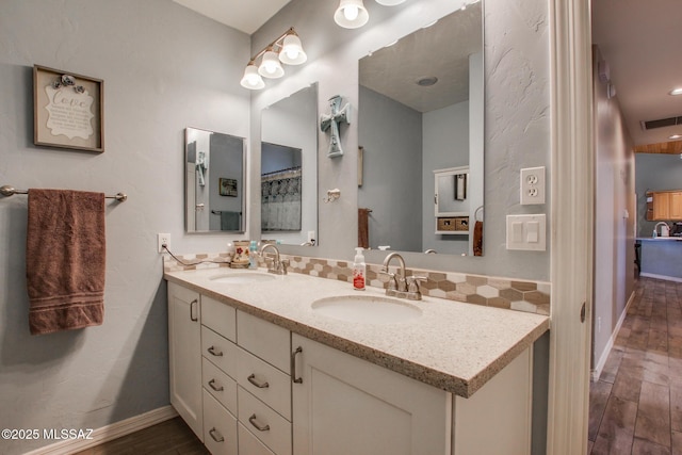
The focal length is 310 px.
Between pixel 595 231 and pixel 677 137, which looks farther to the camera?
pixel 677 137

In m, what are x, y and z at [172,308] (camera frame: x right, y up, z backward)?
(-0.98, -0.47, -1.82)

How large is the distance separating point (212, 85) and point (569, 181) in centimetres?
207

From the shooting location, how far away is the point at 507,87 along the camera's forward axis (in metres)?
1.06

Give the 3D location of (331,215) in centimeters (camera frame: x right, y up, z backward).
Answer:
(-5, 6, -169)

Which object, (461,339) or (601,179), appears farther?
(601,179)

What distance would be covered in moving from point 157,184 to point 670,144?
871 centimetres

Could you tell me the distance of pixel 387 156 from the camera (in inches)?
57.4

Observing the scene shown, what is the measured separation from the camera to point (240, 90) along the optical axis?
7.26 ft

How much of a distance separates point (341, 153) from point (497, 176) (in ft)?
2.58

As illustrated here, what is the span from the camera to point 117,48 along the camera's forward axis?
1.70 m

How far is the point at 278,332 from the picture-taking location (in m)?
0.99

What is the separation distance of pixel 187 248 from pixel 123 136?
71cm

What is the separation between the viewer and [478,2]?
112 cm

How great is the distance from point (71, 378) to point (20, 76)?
4.80 feet

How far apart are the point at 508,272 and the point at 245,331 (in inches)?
37.3

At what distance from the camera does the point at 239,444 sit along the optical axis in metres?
1.21

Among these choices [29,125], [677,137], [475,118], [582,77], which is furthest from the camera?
[677,137]

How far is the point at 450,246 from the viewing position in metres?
1.22

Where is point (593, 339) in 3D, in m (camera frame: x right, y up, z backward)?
(1.67, -0.74, -2.08)

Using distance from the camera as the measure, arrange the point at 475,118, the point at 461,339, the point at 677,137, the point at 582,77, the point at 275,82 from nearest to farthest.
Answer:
the point at 461,339, the point at 582,77, the point at 475,118, the point at 275,82, the point at 677,137

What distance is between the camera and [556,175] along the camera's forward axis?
937mm
